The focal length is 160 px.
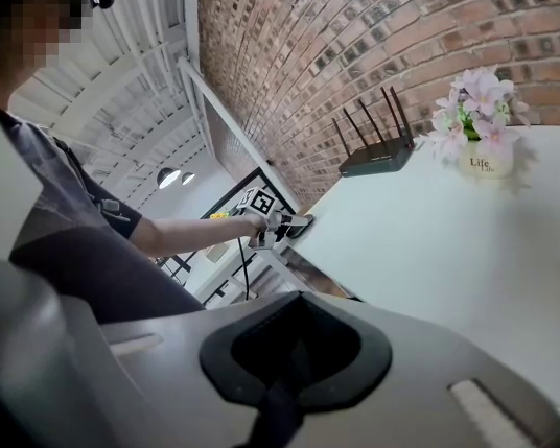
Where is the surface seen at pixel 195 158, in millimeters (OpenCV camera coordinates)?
(-2241, -1677, 3779)

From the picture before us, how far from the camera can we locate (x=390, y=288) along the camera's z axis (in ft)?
0.65

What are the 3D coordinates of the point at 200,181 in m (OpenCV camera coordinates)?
(-2.162, -1.114, 4.003)

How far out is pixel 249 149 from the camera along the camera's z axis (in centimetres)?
161.3

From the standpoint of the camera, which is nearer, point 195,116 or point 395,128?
point 395,128

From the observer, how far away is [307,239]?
0.45m

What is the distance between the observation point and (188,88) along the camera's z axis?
1.72m

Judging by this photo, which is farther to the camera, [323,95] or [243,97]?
[243,97]

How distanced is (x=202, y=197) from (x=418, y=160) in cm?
459.7

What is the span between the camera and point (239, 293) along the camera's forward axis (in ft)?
6.36

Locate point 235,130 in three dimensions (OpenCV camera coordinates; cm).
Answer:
(-49.0, -97.6, 149.9)

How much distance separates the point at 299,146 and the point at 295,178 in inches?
20.72

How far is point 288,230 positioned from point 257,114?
1.27 meters

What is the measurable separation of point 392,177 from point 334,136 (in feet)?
1.79

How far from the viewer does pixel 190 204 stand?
4.08 meters

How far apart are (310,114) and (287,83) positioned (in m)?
0.23

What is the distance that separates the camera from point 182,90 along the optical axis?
1750 mm

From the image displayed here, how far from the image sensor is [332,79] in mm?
515

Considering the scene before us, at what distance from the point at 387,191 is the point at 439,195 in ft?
0.45

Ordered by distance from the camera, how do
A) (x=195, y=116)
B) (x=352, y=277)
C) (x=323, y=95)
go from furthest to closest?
(x=195, y=116) > (x=323, y=95) > (x=352, y=277)

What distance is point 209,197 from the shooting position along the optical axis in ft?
13.78

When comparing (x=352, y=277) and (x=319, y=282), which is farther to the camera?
(x=319, y=282)

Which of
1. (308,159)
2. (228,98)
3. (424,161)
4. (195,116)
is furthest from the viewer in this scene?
(195,116)
